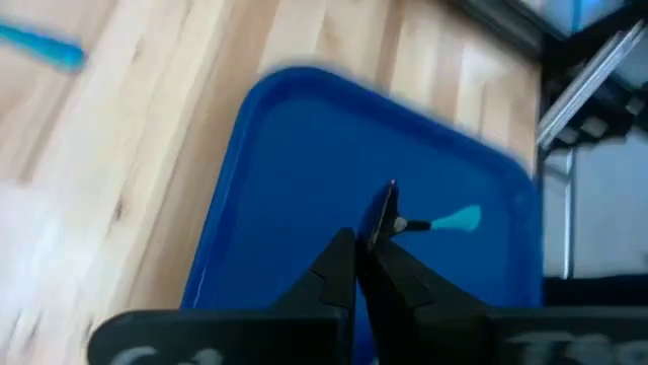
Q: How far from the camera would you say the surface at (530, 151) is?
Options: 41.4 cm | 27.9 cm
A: 41.4 cm
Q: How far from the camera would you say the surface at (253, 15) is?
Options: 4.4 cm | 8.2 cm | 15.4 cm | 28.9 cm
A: 28.9 cm
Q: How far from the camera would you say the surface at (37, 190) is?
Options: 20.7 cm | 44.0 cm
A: 20.7 cm
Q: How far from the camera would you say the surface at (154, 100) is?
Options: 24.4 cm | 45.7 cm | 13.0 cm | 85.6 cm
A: 24.4 cm
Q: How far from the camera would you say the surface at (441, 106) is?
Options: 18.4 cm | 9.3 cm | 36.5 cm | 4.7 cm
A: 36.5 cm
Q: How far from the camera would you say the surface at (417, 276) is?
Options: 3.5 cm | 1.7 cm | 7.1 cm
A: 7.1 cm
